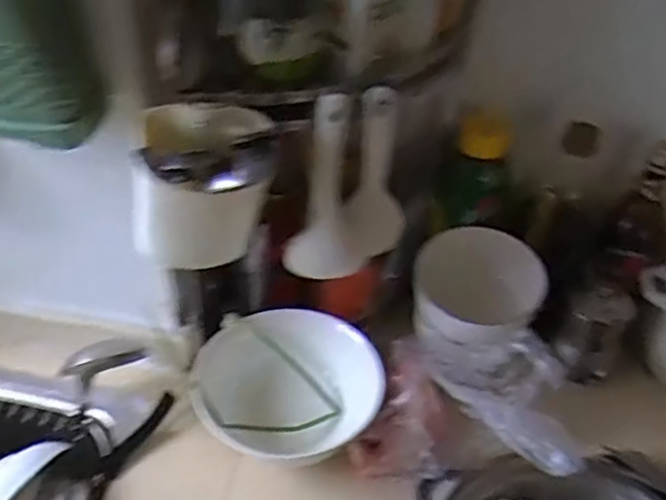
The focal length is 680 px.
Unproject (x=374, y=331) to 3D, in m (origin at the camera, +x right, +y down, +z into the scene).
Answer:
(0.050, 0.096, 0.810)

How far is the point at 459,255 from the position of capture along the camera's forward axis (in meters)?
0.734

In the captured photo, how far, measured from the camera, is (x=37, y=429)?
0.734 m

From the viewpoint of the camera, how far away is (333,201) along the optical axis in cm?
59.4

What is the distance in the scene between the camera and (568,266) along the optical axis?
2.520ft

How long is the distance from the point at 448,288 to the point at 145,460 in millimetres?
369

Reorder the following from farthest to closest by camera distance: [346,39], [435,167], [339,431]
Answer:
[435,167] → [339,431] → [346,39]

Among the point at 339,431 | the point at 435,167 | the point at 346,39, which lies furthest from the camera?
the point at 435,167

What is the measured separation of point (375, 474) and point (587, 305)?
0.295 metres

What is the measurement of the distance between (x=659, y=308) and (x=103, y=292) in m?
0.618

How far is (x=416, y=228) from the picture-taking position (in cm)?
77.6

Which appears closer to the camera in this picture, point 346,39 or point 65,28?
point 65,28

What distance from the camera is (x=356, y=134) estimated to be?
569 mm

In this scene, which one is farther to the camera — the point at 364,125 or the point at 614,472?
the point at 614,472

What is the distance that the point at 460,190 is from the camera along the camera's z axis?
751 millimetres

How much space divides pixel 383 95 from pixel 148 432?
410 mm

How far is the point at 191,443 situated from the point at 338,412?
0.543 ft

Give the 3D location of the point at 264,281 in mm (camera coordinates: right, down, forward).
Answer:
(-72, 34, 723)

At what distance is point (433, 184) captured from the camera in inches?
29.70

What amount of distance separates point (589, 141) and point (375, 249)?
265 mm

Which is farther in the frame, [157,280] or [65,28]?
[157,280]

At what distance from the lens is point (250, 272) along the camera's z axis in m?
0.698

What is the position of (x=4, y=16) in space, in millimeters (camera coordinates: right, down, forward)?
(-216, -153, 447)
